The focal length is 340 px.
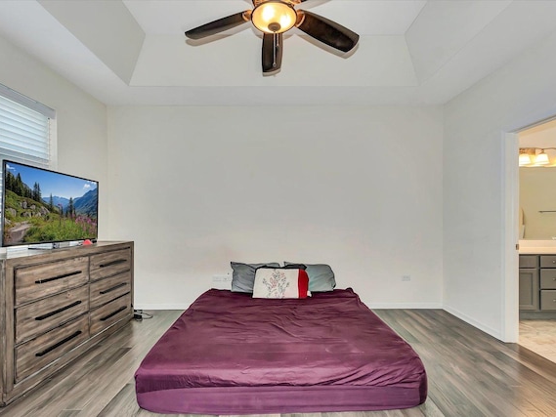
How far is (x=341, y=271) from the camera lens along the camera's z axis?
14.8 ft

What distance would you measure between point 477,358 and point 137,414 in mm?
2692

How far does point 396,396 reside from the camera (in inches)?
84.0

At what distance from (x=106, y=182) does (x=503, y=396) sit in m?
4.66

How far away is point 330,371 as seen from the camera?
6.88ft

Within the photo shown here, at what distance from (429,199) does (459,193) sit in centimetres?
44

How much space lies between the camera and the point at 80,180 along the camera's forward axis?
135 inches

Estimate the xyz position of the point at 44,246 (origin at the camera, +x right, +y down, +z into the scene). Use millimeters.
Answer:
(-2120, 346, 3104)

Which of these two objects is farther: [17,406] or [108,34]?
[108,34]

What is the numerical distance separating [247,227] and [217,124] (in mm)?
1425

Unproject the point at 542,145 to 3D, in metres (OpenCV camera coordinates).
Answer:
(3.52, -0.85, 4.54)

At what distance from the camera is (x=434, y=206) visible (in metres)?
4.58

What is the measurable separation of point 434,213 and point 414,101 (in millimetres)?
1495

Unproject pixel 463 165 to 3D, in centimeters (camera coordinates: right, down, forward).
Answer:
(224, -52, 411)

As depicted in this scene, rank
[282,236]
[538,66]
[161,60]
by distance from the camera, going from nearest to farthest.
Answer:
[538,66]
[161,60]
[282,236]

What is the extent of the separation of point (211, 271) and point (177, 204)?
39.4 inches

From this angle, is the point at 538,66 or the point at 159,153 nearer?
the point at 538,66

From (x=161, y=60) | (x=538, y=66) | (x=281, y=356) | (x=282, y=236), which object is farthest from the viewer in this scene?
(x=282, y=236)

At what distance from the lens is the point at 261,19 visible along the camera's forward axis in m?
2.19

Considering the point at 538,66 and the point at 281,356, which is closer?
the point at 281,356

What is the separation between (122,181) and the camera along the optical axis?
4.54 meters

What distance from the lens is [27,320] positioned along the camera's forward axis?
7.70 feet

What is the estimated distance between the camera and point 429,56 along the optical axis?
11.5ft
